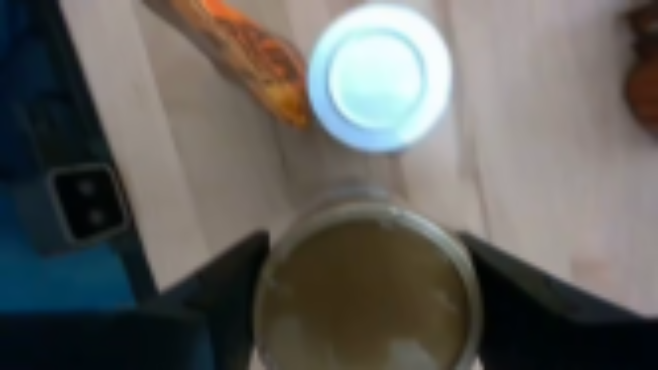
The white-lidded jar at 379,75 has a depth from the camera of 10cm.
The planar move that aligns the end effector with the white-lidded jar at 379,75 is 0cm right and 5cm up.
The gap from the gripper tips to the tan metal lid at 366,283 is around 3cm.
